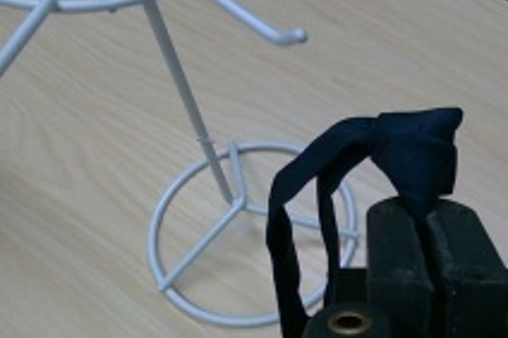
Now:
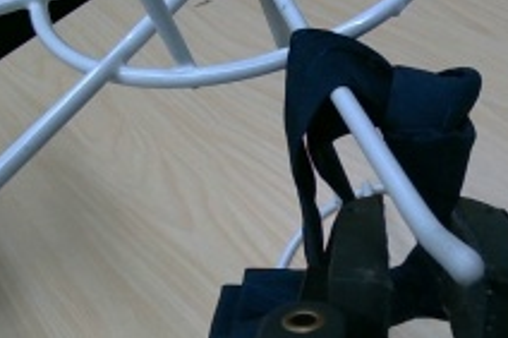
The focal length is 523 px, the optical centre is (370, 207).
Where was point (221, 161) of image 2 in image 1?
[98, 128]
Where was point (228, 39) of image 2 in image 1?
[102, 20]
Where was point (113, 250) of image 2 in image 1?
out of view
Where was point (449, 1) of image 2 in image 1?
out of view
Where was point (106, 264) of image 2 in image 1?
out of view
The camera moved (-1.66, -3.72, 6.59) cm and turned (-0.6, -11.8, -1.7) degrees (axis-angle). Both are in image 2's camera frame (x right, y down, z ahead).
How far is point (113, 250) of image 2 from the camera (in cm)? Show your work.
Same point in image 1: out of view, so can't triangulate
Estimated depth: about 33.2 cm
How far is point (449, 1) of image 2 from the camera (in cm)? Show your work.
Same point in image 1: out of view, so can't triangulate
Estimated depth: about 40.0 cm
